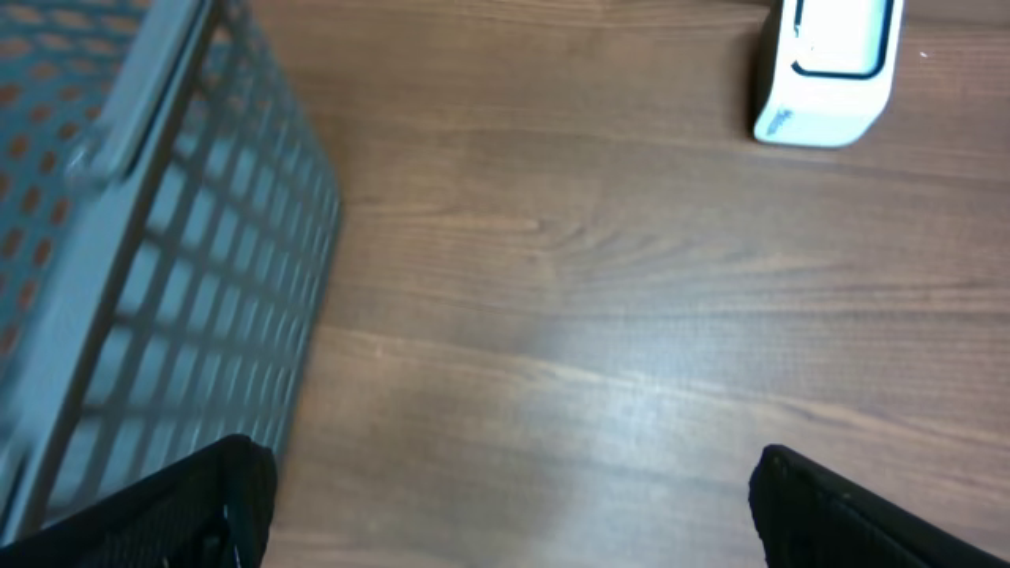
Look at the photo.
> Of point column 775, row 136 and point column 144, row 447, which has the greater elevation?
point column 144, row 447
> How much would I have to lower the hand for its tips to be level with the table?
32.7 cm
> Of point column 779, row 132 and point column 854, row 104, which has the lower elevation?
point column 779, row 132
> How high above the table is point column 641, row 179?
0.0 cm
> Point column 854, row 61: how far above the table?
7.0 cm
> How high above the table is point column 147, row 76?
27.1 cm
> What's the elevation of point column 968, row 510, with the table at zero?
0.0 cm
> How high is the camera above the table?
42.7 cm
